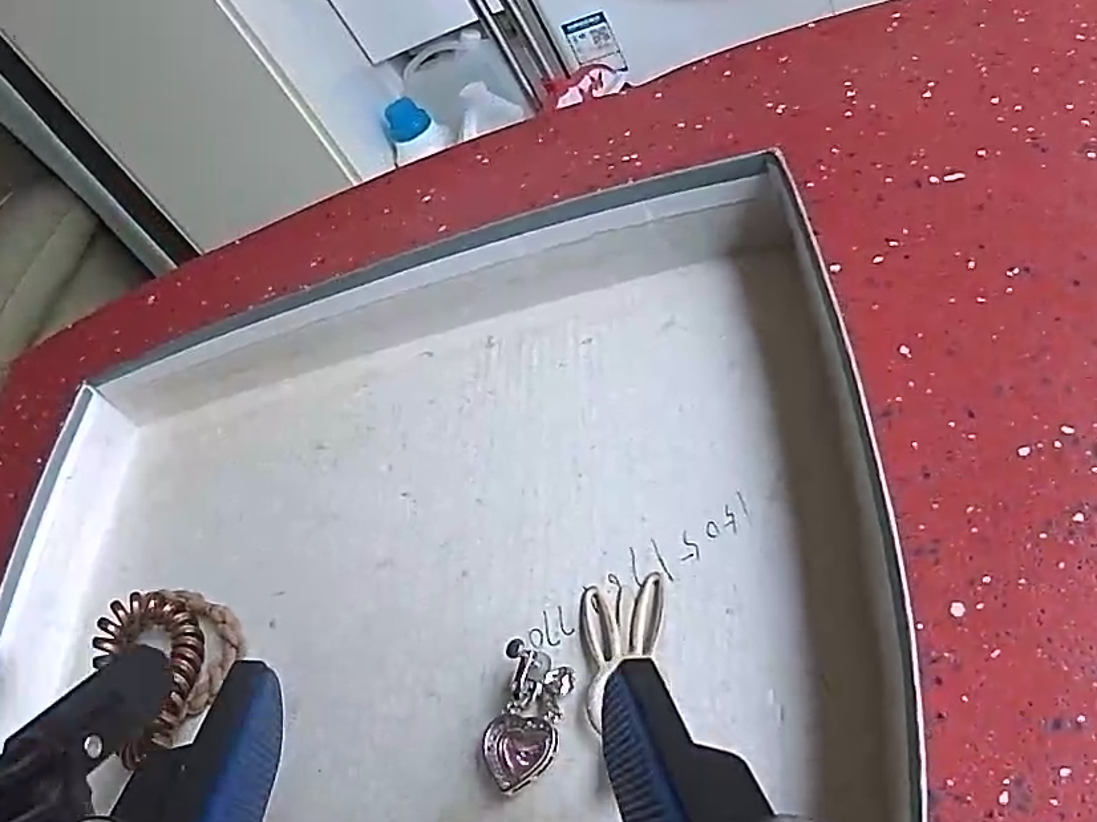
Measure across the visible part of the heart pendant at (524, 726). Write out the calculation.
Real span ≈ 3.5 cm
Edge pixels: (506, 794), (545, 651)
Apparent span = sqrt((545 - 506)^2 + (794 - 651)^2) = 148 px
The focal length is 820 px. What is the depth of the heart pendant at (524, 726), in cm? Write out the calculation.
Depth = focal length * real span / apparent span = 820 * 3.5 / 148 = 19.4 cm
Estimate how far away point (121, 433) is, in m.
0.344
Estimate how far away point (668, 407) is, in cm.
21.8
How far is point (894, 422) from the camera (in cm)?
18.4
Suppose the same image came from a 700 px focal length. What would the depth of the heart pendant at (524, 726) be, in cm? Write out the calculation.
Depth = focal length * real span / apparent span = 700 * 3.5 / 148 = 16.6 cm
